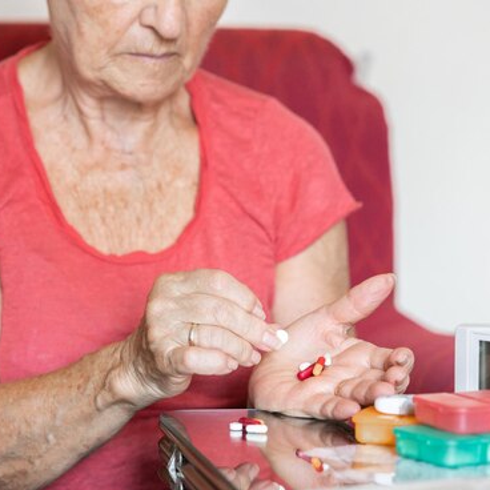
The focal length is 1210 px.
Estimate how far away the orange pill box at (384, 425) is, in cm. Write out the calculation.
Edges: (351, 417), (416, 423)
Real size ≈ 5.1 cm
Apparent size = √((416 - 351)² + (423 - 417)²) = 65 px
Distance from the camera = focal length × real size / apparent size = 1210 × 5.1 / 65 = 94.9 cm
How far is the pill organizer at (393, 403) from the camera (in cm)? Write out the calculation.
Edges: (373, 406), (413, 403)
Real size ≈ 3.2 cm
Apparent size = √((413 - 373)² + (406 - 403)²) = 40 px
Distance from the camera = focal length × real size / apparent size = 1210 × 3.2 / 40 = 96.8 cm
